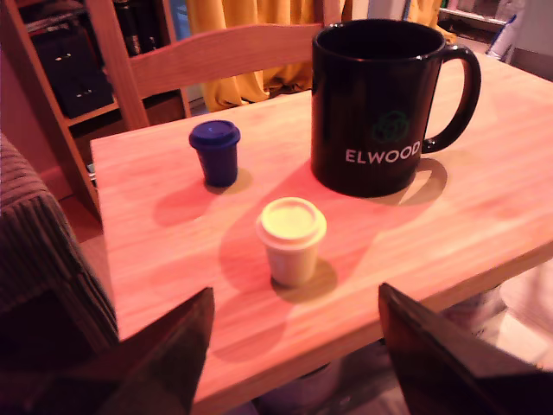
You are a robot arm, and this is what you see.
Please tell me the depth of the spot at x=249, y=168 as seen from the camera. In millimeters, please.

Somewhere near 315 millimeters.

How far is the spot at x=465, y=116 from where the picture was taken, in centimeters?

Its depth is about 29.0 centimeters.

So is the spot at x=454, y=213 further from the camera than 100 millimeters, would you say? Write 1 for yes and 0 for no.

1

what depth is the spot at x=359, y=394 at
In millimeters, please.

That's 411 millimeters.

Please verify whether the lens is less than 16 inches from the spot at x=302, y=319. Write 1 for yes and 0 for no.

1

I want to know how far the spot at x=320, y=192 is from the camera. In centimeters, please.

Looks like 28.7 centimeters.

